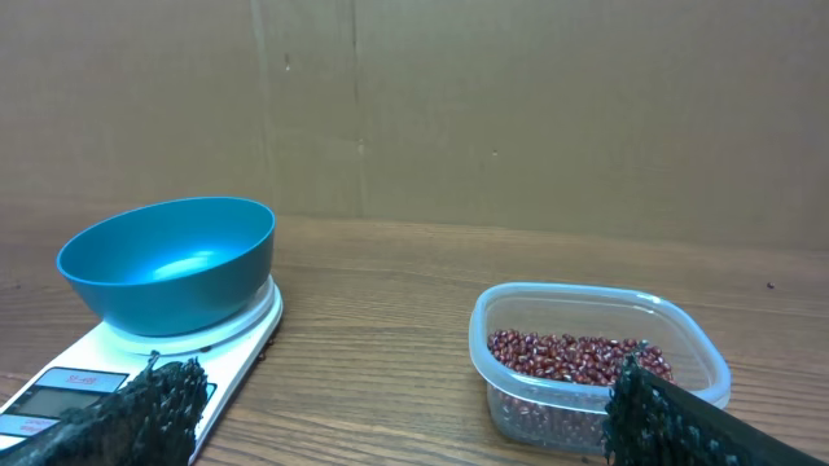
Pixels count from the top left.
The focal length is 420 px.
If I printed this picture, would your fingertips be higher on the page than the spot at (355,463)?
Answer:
Yes.
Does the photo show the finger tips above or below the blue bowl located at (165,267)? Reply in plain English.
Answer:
In the photo, the finger tips are below the blue bowl located at (165,267).
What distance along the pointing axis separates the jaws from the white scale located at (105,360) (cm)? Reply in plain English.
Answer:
The fingertips would draw level with the white scale located at (105,360) after a forward move of 18.7 cm.
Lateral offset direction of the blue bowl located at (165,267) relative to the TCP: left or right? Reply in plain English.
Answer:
In the photo, the blue bowl located at (165,267) is found to the left of the gripper.
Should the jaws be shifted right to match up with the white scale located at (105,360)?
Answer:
no
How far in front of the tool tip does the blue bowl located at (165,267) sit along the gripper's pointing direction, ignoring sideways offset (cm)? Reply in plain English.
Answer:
The forward offset of the blue bowl located at (165,267) from the gripper's fingertips along the approach axis is 29.3 cm.
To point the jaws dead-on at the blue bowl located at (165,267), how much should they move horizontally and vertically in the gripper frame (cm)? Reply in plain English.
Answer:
The in-plane displacement from the gripper axis to the blue bowl located at (165,267) amounts to 24.8 cm left and 13.6 cm down.
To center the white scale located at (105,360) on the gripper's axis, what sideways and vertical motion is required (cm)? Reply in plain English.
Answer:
To center the white scale located at (105,360) on the tool axis, the gripper moves 24.6 cm left and 16.2 cm down.
